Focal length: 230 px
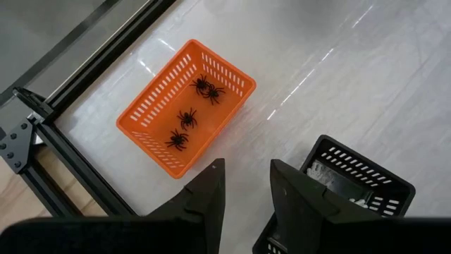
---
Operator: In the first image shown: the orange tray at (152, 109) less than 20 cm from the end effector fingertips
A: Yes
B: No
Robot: B: No
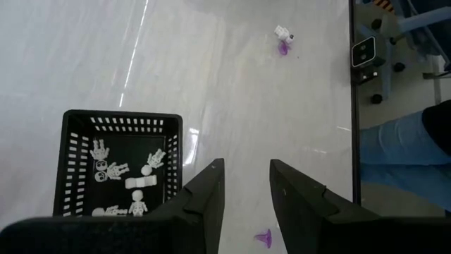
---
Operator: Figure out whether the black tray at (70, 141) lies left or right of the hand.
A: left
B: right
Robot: A: left
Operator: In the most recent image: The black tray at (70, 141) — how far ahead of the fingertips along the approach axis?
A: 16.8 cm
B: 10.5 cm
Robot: B: 10.5 cm
